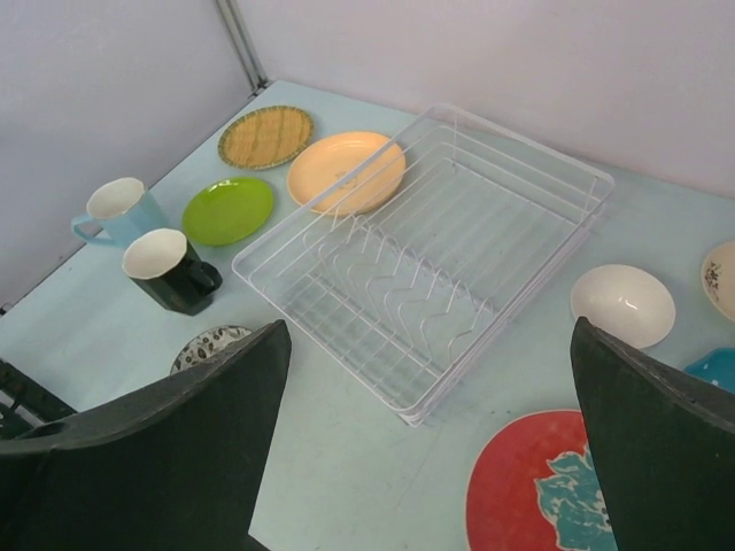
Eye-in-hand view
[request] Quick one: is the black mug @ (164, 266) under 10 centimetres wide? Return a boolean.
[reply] True
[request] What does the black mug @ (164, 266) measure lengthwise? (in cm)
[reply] Approximately 12.1 centimetres
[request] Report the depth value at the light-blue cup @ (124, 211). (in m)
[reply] Approximately 0.683 metres
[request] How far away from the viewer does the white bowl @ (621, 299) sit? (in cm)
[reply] Approximately 63.0 centimetres
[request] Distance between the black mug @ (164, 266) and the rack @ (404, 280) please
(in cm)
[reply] Approximately 31.0 centimetres
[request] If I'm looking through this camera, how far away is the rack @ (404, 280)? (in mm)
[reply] Approximately 707 millimetres
